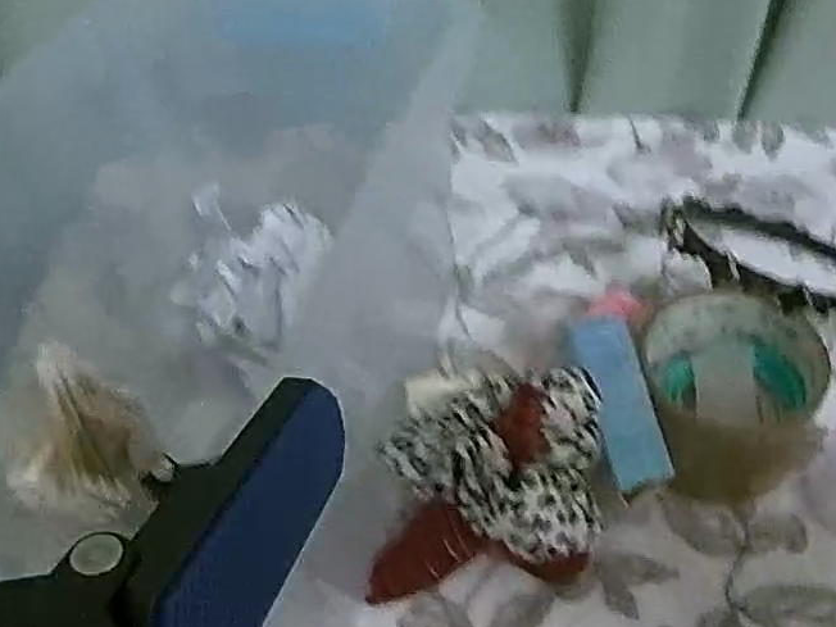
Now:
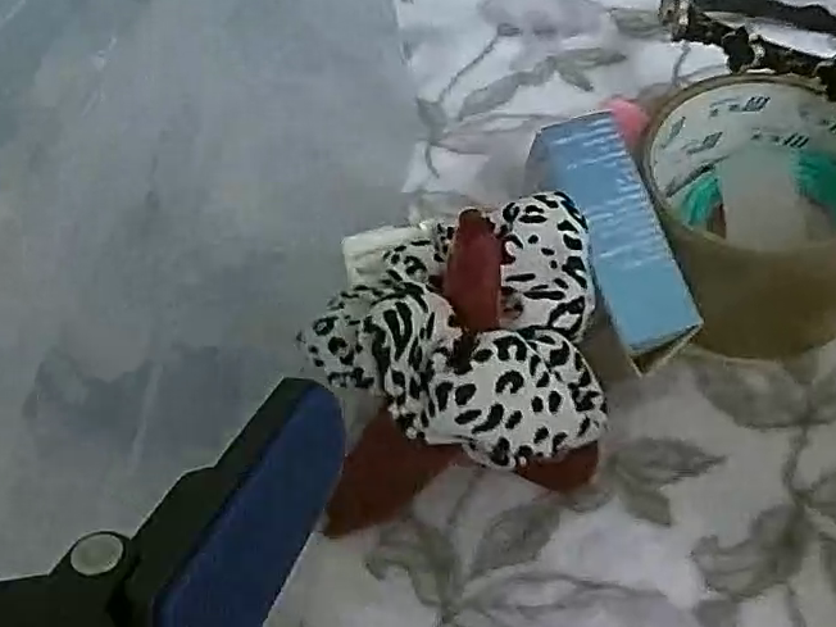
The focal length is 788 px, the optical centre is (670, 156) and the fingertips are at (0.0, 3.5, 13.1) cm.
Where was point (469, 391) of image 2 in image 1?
[519, 504]
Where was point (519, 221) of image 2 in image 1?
[554, 388]
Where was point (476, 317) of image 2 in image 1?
[520, 453]
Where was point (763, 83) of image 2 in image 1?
[735, 295]
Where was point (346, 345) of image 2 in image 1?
[424, 462]
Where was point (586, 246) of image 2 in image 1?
[598, 411]
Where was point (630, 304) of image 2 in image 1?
[623, 454]
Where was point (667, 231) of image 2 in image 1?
[653, 402]
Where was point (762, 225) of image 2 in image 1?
[724, 403]
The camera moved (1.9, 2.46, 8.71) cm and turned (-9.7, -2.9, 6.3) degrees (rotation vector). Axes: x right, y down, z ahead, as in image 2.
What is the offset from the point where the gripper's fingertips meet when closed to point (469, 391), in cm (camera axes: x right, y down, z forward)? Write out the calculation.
Same point in image 1: (519, 504)
Lens distortion: noticeable, but triangulation still works here
With the camera's turn undone = (519, 504) rotated by (9.7, 2.9, -6.3) degrees = (597, 364)
Shift in x = 597 − 469 = 128 px
Pixels from centre = 597 − 670 = -73 px
Depth = (focal length × move right − pixels from centre × move ahead) / shift = (788 × 1.9 − (-73) × 8.71) / 128 = (1497.2 − (-635.83)) / 128 = 2133.03 / 128 = 16.7 cm
Right of the camera ≈ -4.5 cm
Down from the camera ≈ 5.3 cm
From the fingertips = (right, down, depth) − fingertips = (-4.5, 5.3, 16.7) − (0.0, 3.5, 13.1) = (-4.5, 1.8, 3.6) cm
Between the fingers? no
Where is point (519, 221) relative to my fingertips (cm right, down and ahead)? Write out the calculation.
Same point in image 1: (554, 388)
Lens distortion: small
With the camera's turn undone = (554, 388) rotated by (9.7, 2.9, -6.3) degrees = (616, 257)
Shift in x = 616 − 519 = 97 px
Pixels from centre = 616 − 670 = -54 px
Depth = (focal length × move right − pixels from centre × move ahead) / shift = (788 × 1.9 − (-54) × 8.71) / 97 = (1497.2 − (-470.34)) / 97 = 1967.54 / 97 = 20.3 cm
Right of the camera = (x − centre x) × depth / focal length = (519 − 670) × 20.3 / 788 = -3.9 cm
Down from the camera = (y − centre y) × depth / focal length = (221 − 156) × 20.3 / 788 = 1.7 cm
From the fingertips = (right, down, depth) − fingertips = (-3.9, 1.7, 20.3) − (0.0, 3.5, 13.1) = (-3.9, -1.8, 7.2) cm
Between the fingers? no
